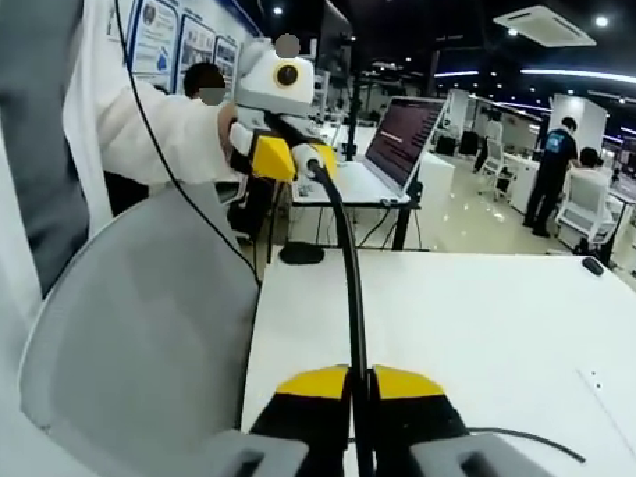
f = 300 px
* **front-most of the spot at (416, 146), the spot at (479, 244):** the spot at (416, 146)
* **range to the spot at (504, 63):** 3.87 m
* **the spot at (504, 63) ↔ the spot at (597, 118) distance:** 2.32 m
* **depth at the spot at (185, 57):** 2.15 m
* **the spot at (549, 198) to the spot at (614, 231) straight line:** 1.03 m
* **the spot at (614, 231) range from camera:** 1.70 m
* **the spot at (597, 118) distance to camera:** 3.42 m
